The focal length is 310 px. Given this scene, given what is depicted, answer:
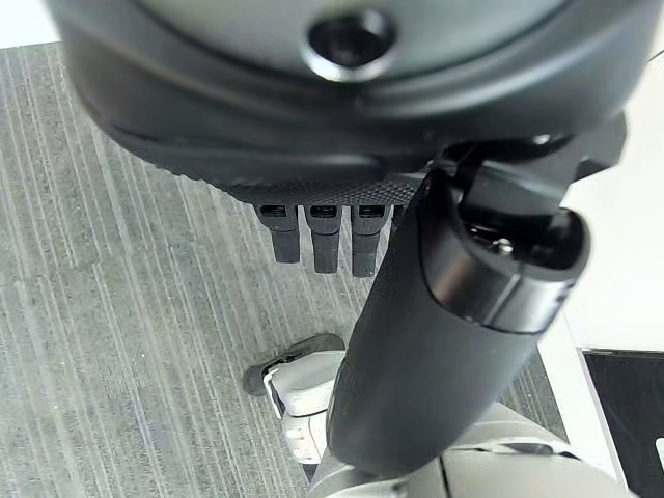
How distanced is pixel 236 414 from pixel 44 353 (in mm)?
291

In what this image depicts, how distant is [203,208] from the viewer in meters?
0.530

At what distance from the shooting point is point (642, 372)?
47.5 centimetres

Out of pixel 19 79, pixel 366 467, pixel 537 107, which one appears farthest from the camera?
pixel 19 79

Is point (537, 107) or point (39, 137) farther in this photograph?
point (39, 137)

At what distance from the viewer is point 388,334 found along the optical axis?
0.212 ft

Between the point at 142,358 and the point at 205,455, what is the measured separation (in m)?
0.180

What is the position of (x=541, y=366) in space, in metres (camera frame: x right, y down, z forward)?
(0.403, 0.212, 0.647)

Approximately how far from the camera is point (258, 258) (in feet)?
1.760

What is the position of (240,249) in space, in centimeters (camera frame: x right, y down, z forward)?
(-17.7, -2.3, 53.2)

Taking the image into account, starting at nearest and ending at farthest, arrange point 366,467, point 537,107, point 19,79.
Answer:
point 537,107, point 366,467, point 19,79

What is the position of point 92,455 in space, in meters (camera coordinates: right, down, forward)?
(-0.368, 0.281, 0.458)

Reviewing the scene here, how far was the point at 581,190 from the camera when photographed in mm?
500

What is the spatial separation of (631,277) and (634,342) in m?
0.107

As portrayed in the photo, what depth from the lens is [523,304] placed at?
51 mm

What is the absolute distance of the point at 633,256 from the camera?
1.494 feet

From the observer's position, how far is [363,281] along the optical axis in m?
0.574

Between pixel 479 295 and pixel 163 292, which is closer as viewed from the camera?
pixel 479 295

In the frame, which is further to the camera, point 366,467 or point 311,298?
point 311,298

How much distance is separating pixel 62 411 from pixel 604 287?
0.849 metres

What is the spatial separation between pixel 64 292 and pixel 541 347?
0.861 m

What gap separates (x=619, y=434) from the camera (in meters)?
0.533

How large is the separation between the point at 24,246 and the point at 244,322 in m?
0.337
